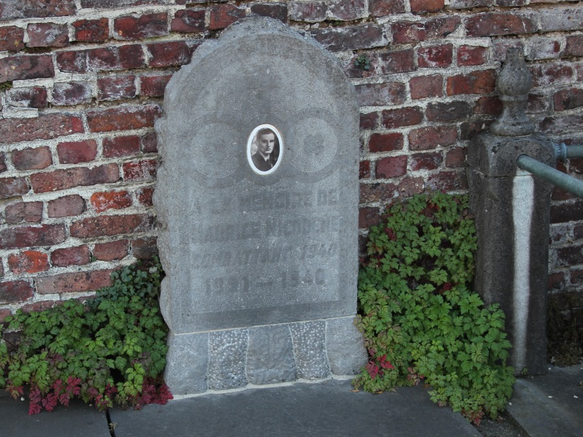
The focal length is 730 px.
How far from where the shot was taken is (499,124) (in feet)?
9.78

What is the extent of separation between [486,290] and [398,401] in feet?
2.05

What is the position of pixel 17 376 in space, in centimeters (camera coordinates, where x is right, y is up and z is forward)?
(-103, -59, 274)

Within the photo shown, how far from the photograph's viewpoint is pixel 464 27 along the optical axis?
9.99 feet

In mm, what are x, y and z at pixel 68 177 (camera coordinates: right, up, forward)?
(-871, 161, 2839)

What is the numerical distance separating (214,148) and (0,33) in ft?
2.91

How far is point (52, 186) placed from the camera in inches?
112

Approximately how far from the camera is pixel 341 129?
279 cm

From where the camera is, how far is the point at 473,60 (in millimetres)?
3083

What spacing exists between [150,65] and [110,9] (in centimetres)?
25

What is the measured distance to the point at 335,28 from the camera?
9.65ft

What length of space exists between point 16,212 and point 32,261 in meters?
0.21

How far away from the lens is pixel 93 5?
2.70m

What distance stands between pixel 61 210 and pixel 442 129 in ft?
5.28

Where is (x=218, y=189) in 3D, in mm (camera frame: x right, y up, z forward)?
(-271, 107, 2726)

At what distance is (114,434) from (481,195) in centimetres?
173

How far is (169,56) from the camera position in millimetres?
2797

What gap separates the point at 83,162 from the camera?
9.31ft
